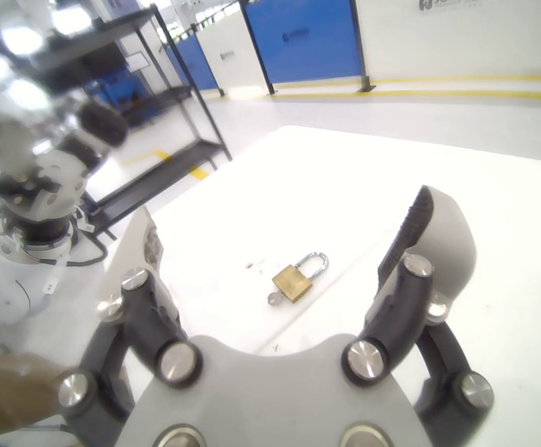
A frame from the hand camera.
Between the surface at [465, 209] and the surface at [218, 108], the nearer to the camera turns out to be the surface at [465, 209].
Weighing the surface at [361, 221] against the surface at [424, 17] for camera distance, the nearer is the surface at [361, 221].
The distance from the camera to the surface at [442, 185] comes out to 356mm.
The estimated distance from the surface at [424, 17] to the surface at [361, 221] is 2129mm.
